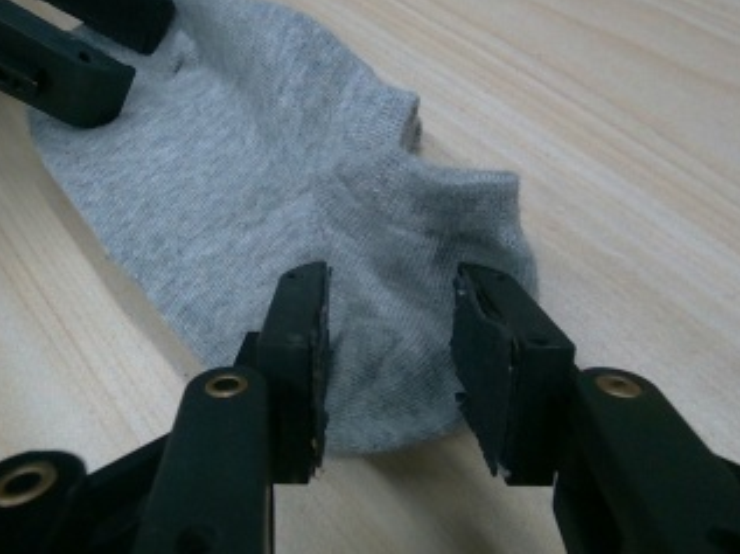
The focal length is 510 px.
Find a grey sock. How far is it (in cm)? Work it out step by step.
Position in the image: (253, 174)
Edge pixels: (187, 341), (376, 80)
Span in the image = sqrt((376 - 187)**2 + (341 - 80)**2) = 322 px
True span ~ 6.9 cm
Depth = focal length * true span / span in the image = 510 * 6.9 / 322 = 10.9 cm
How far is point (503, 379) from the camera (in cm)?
7.2
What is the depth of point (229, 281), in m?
0.103
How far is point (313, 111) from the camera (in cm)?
11.3
